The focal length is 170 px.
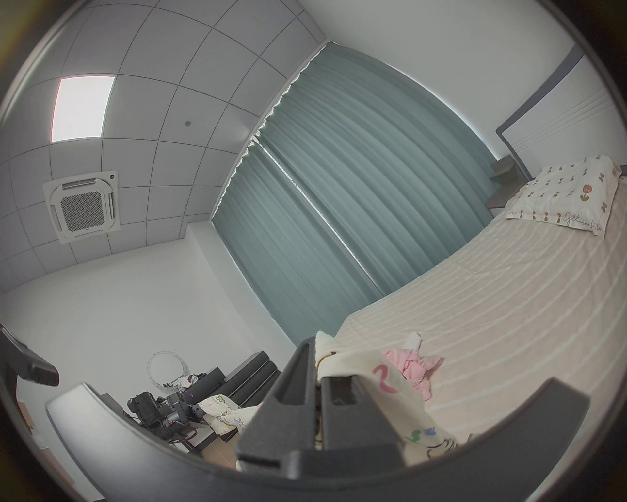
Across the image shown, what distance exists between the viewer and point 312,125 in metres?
1.58

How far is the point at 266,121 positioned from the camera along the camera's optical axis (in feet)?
6.07

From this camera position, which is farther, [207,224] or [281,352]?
[207,224]

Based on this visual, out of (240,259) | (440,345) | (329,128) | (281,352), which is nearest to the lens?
(440,345)

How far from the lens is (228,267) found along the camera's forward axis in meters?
2.58

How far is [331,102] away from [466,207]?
1658 mm

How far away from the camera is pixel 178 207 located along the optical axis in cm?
207.5

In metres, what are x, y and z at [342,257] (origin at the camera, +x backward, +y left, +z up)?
(-1.768, -0.303, -0.064)

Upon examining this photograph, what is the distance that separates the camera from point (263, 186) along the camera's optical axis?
81.53 inches

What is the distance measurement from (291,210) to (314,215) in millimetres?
313

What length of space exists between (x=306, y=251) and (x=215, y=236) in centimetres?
184.7

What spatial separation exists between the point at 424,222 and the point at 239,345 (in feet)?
9.41

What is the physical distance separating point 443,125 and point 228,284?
3235mm

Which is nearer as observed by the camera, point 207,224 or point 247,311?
point 247,311

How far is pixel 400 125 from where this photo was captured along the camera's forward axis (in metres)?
1.20

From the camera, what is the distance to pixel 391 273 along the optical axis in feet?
5.07

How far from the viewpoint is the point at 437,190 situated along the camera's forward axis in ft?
3.94

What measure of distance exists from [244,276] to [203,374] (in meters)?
1.57

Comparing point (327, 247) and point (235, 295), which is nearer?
point (327, 247)

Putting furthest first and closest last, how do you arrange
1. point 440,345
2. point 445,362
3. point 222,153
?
point 222,153, point 440,345, point 445,362

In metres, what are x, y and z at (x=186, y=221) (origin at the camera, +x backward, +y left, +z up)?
(-2.425, 2.156, 0.505)

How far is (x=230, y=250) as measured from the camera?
271.5 centimetres

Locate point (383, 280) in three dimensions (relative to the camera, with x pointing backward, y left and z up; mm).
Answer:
(-1597, -702, -291)
